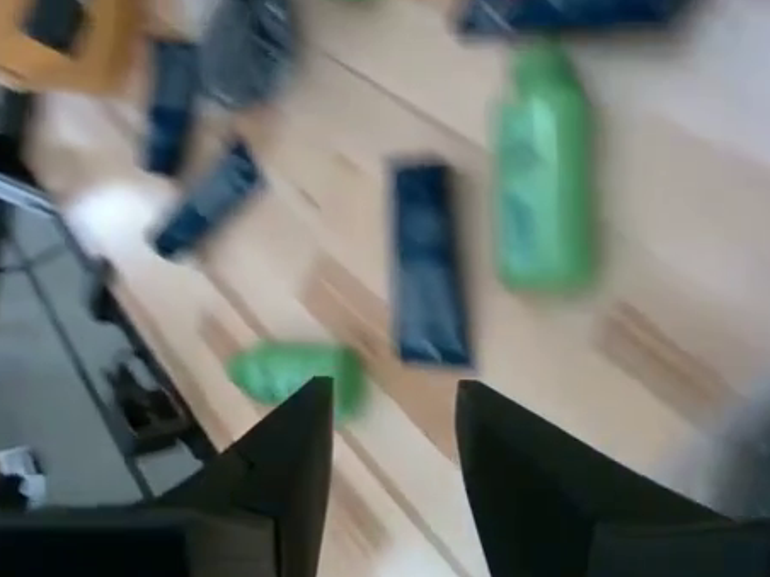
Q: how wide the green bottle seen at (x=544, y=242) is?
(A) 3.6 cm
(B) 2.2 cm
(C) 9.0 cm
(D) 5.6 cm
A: (A) 3.6 cm
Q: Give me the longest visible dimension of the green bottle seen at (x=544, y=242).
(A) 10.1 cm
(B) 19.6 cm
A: (A) 10.1 cm
